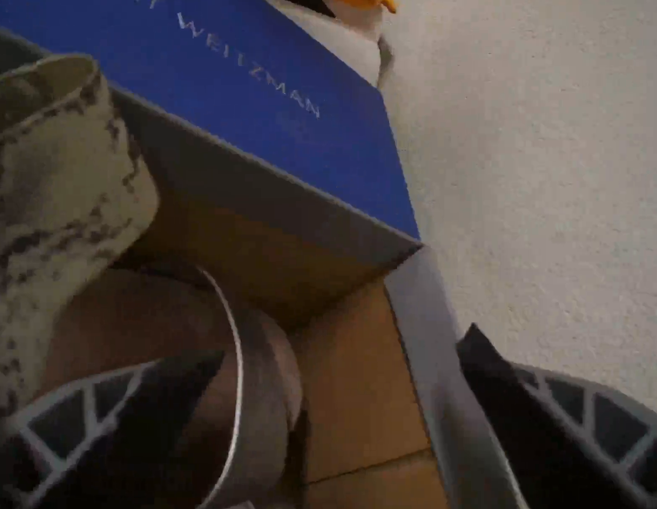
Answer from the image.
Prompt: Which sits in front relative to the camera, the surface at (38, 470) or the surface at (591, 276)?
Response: the surface at (38, 470)

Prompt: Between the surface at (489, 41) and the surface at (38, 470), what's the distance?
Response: 36.9 centimeters

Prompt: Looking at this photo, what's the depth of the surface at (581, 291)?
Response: 21.5 centimeters

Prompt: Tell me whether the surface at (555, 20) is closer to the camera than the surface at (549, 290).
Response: no

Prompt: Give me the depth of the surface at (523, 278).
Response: 24.3 centimeters

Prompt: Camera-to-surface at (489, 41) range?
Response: 30.9 centimeters

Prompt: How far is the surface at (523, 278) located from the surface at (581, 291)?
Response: 3.6 centimeters

